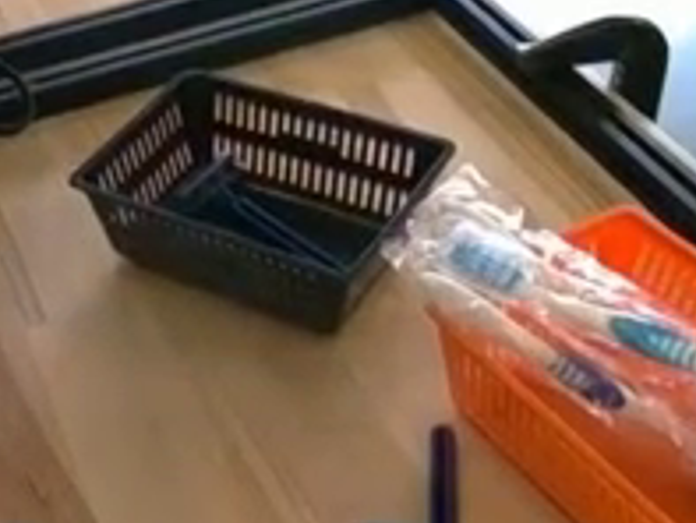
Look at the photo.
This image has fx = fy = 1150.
In three-dimensional space, how far apart are the surface at (x=574, y=468) and the surface at (x=446, y=220)?
a) 3 in b) 4 in
b
For this image, determine the depth of the surface at (x=174, y=454).
a) 20 in b) 30 in c) 47 in
a
i need the depth for the surface at (x=446, y=220)
a) 33 in b) 102 in c) 58 in d) 19 in
d
In three-dimensional space, how far apart are the surface at (x=5, y=291) and the surface at (x=348, y=19)?
a) 18 in b) 12 in
b
Am I right that the surface at (x=574, y=468) is closer to the camera than the surface at (x=5, y=291), or not?
a) Yes b) No
a
I'd like to know how much farther the surface at (x=40, y=44) is than the surface at (x=397, y=302) from where the camera is.
a) 6 in b) 1 in c) 2 in d) 3 in
a
